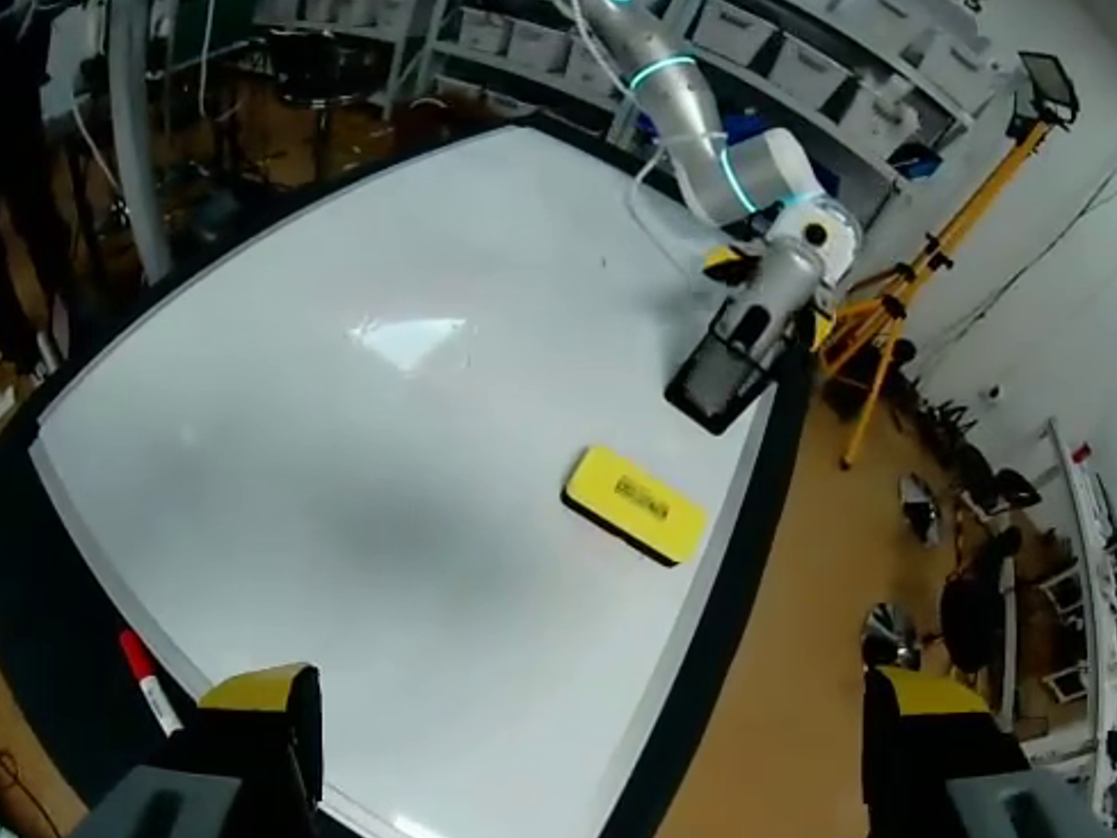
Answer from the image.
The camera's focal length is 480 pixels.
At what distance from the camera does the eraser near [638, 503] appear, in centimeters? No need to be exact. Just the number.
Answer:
37
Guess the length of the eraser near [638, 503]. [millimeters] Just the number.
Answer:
117
